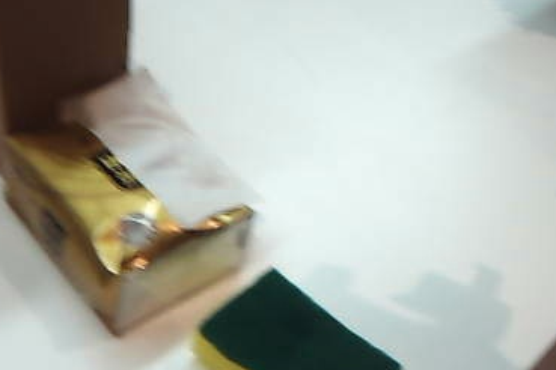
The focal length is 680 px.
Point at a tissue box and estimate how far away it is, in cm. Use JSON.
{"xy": [109, 233], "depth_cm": 38.7}
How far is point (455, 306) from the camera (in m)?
0.47
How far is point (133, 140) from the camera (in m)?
0.44
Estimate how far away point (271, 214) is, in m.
0.51
